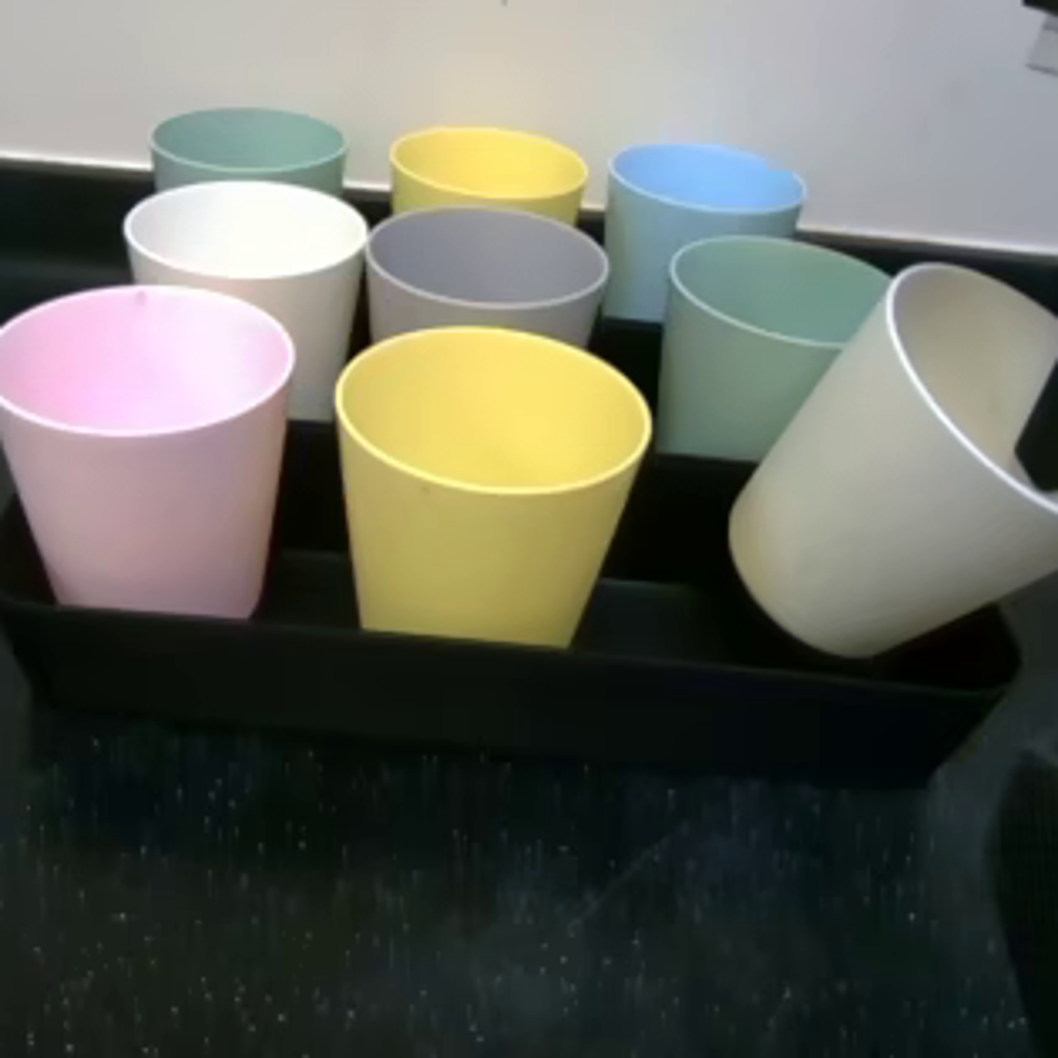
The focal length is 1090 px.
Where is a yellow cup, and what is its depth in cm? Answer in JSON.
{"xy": [492, 418], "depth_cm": 29.3}
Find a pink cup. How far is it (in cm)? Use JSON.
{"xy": [132, 371], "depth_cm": 29.7}
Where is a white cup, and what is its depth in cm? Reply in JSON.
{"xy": [895, 525], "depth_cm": 24.5}
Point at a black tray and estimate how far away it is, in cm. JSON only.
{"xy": [680, 690], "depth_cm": 25.9}
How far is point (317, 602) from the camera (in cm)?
32.7
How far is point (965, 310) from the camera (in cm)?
27.1
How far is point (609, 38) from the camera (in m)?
0.452
